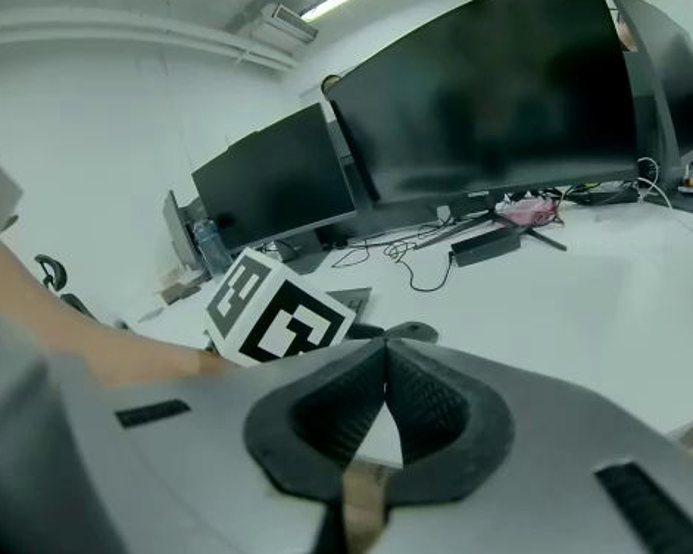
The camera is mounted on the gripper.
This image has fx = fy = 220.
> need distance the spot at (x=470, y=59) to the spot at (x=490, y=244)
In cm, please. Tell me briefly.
About 34.0 cm, straight-line.
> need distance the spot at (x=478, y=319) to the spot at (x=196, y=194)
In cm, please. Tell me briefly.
About 238.2 cm, straight-line.
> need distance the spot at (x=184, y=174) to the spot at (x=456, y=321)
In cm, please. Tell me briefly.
About 241.3 cm, straight-line.
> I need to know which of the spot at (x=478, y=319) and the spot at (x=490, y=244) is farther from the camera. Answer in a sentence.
I think the spot at (x=490, y=244).
